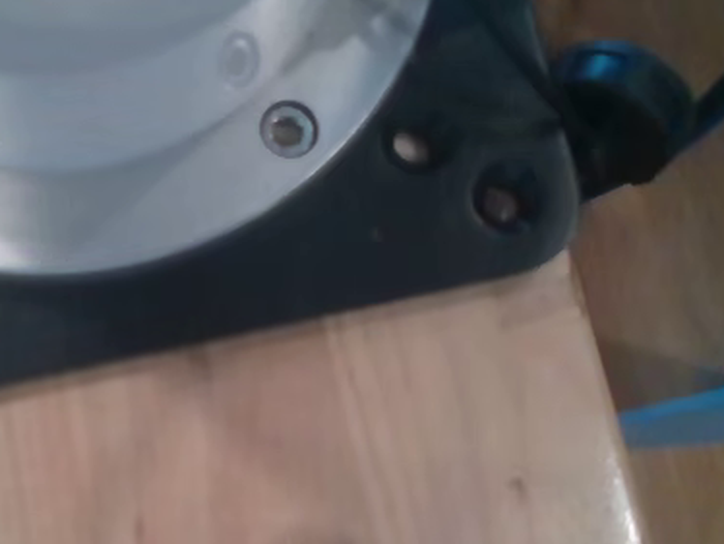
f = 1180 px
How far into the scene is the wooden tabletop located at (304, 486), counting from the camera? approx. 0.184 m
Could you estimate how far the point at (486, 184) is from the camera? approx. 0.193 m
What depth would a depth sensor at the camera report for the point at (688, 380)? approx. 1.012 m
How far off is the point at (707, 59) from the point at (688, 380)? approx. 0.293 m
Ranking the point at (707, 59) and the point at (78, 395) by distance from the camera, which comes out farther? the point at (707, 59)
